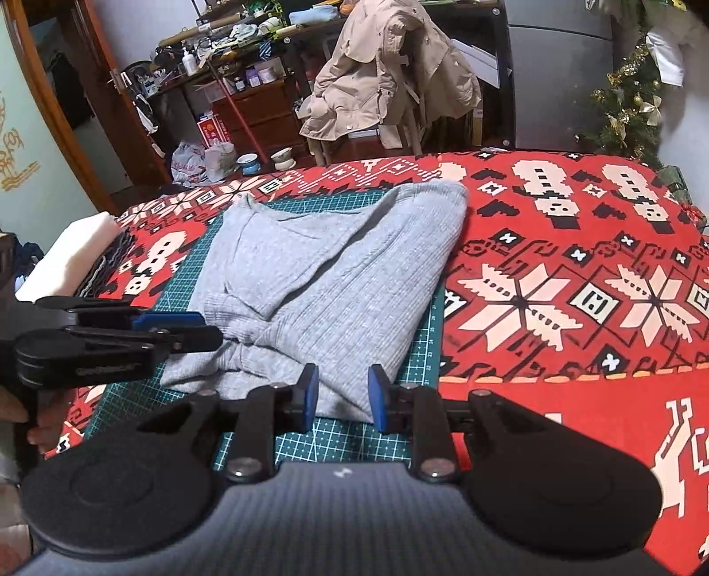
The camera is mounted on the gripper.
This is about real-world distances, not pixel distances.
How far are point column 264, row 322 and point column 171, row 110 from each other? I get 263.1 centimetres.
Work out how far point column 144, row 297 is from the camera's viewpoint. I'd estimate 34.8 centimetres.
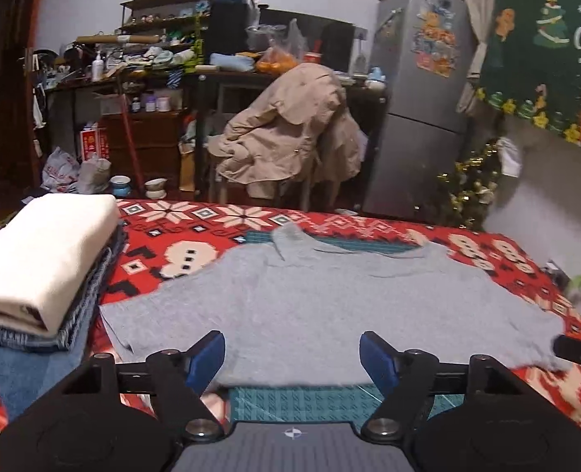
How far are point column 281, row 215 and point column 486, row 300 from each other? I get 35.5 centimetres.
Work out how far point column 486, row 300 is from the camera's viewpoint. I'd estimate 37.0 centimetres.
